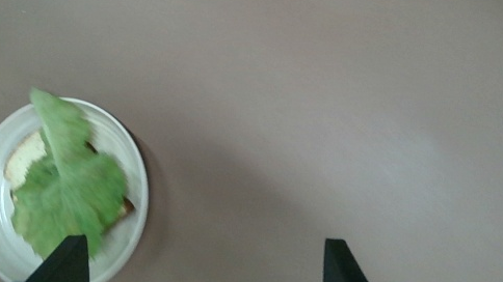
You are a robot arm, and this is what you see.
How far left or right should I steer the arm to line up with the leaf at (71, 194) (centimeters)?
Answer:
14.8 cm to the left
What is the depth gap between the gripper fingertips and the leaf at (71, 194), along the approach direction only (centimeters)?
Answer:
22.3 cm
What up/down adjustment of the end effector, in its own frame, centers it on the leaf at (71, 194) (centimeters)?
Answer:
5.6 cm down
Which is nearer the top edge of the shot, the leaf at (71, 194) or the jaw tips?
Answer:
the leaf at (71, 194)
